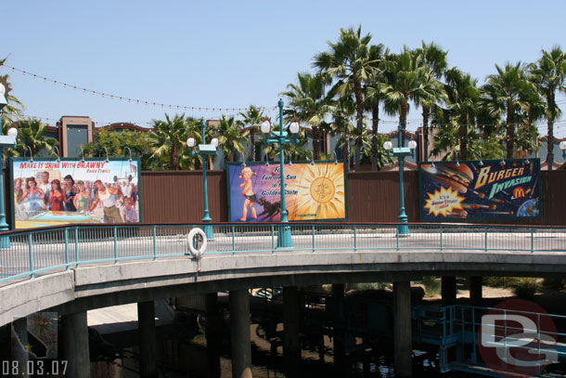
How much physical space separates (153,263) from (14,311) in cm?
422

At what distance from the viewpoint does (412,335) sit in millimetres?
20984

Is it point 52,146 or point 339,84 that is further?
point 52,146

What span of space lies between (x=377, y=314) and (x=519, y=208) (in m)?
11.0

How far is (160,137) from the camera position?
129 feet

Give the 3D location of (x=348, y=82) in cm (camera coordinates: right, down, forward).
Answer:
(348, -567, 3331)

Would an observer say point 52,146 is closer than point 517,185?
No

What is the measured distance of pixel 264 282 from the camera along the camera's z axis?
18.5 m

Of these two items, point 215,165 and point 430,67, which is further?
point 215,165

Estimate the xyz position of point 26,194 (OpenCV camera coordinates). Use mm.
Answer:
(-10201, 221, 24922)

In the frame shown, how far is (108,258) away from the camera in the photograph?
1482cm

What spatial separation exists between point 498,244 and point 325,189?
33.7 ft

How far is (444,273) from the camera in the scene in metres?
19.9

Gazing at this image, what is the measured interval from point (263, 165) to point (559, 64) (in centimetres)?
1746

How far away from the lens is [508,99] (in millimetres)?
33594

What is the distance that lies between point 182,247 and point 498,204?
17882mm

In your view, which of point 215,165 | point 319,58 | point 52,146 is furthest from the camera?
point 215,165

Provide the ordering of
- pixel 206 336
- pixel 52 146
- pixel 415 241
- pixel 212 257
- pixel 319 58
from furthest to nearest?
pixel 52 146 > pixel 319 58 > pixel 206 336 > pixel 415 241 > pixel 212 257

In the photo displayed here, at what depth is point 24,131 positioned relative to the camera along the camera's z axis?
42.1 meters

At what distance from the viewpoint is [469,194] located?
29.5 meters

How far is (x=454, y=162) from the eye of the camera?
29.5 m

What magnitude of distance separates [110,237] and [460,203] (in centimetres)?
1886

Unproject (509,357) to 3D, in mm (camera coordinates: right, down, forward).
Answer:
(6968, 5158, 19250)
